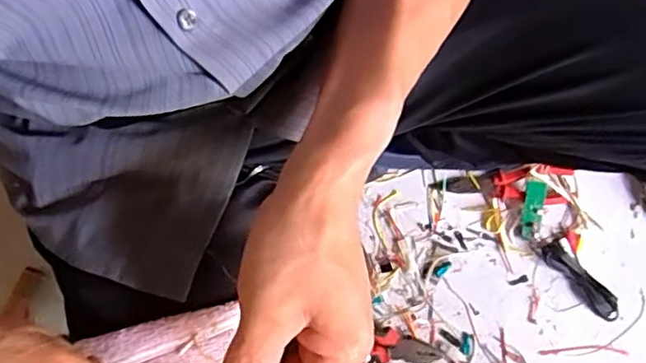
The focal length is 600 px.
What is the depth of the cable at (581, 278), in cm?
78.4
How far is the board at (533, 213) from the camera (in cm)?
79.6
